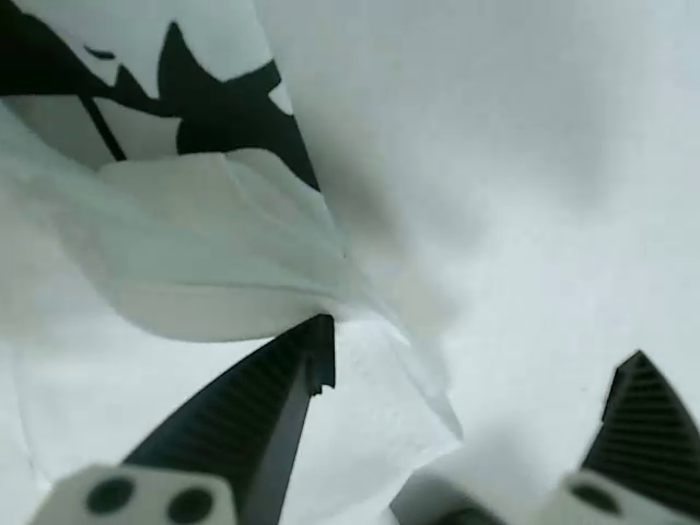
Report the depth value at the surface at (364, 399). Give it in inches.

6.2 inches, roughly.

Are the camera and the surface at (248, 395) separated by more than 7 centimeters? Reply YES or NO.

YES

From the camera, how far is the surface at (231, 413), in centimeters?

Close to 9.6 centimeters.

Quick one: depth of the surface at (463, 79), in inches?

I'd estimate 4.8 inches.

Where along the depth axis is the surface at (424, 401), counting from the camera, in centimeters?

I'd say 15.9 centimeters.

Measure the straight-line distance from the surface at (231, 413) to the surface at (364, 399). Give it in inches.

The distance is about 2.7 inches.

